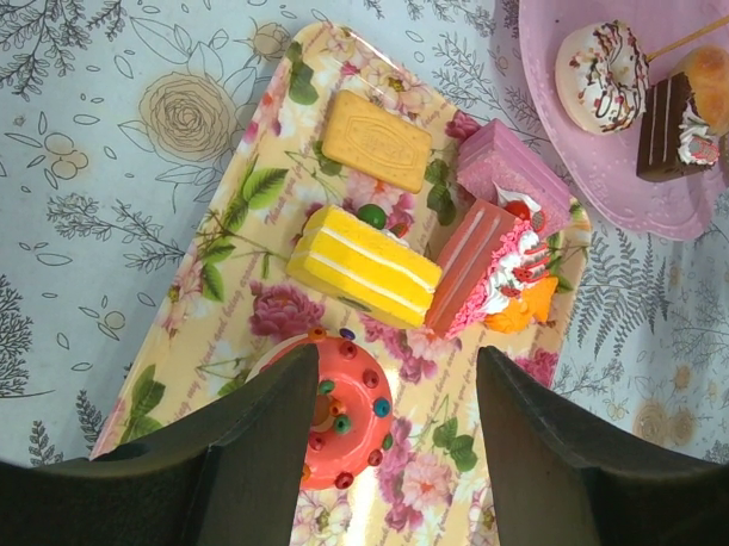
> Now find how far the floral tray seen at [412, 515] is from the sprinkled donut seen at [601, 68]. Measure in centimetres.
approx. 27.9 centimetres
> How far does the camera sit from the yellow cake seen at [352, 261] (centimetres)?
approx. 22.5 centimetres
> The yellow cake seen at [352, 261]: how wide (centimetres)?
approx. 3.5 centimetres
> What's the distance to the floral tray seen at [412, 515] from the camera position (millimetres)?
approx. 270 millimetres
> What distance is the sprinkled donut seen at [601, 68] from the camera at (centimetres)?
approx. 30.6 centimetres
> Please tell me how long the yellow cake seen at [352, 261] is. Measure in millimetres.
approx. 67 millimetres
